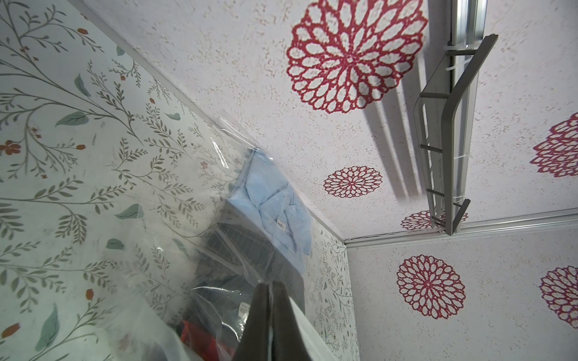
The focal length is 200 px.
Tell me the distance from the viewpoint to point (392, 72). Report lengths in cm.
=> Maybe 32.8 cm.
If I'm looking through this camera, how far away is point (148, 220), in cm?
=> About 26.2 cm from the camera.
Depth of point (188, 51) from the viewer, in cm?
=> Looks like 31.8 cm.
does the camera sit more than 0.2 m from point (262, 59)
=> Yes.
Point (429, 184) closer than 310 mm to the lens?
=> No.
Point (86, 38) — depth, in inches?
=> About 10.1 in from the camera.
